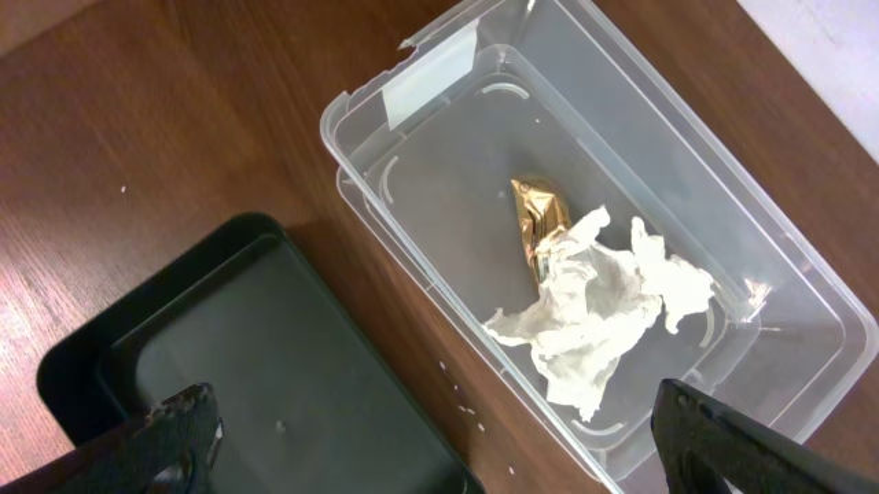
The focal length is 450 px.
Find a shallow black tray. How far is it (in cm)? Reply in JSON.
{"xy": [234, 321], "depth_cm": 33.6}
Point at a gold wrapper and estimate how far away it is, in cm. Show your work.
Location: (541, 207)
Edge pixels: (520, 232), (570, 223)
Apparent span = √((570 − 520)² + (232 − 223)²) = 51 px
Real span ≈ 3.9 cm
Depth = focal length × real span ÷ apparent span = 450 × 3.9 ÷ 51 = 34.4 cm
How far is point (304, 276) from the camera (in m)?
0.34
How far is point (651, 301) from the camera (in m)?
0.33
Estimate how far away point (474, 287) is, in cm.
35.3
